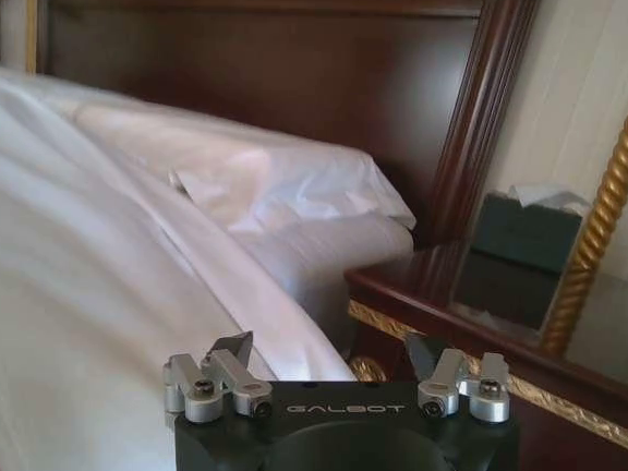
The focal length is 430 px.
Operator: Pick the farther one: the dark tissue box at [528, 226] or the surface at [542, 158].
Robot: the surface at [542, 158]
Operator: If you measured straight from the dark tissue box at [528, 226] to the surface at [550, 100] with a ruler, what would you get?
Robot: 33.1 centimeters
Operator: Does the surface at [373, 113] lie beyond 70 centimeters of the camera? True or false?
Robot: true
Operator: Pick the nearer of the surface at [336, 130] and the surface at [472, 191].
Robot: the surface at [472, 191]
Operator: what depth is the surface at [361, 69] at
Robot: 105.4 centimeters
Operator: Give me the direct distance from the surface at [542, 158] to the surface at [472, 191].
Robot: 16.4 centimeters
